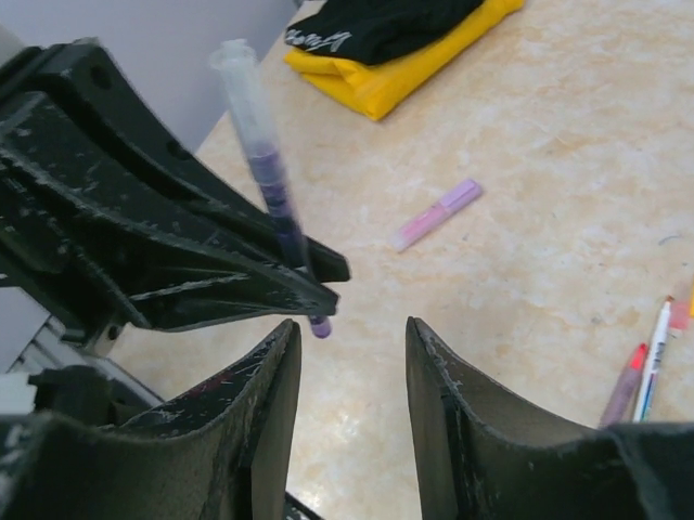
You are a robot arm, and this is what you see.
(1) So is the spot at column 603, row 335 further from the camera than 20 centimeters, would you say? (yes/no)
Solution: Yes.
(2) Estimate the extra distance from the camera to the spot at column 599, row 218 compared with the spot at column 81, row 65.
Solution: 30.1 centimeters.
(3) Let me check the distance from the spot at column 683, row 406 to the spot at column 279, row 455.
Solution: 37.5 centimeters.
(4) From this vantage point, how far off is the spot at column 279, row 455?
Solution: 10.5 centimeters.
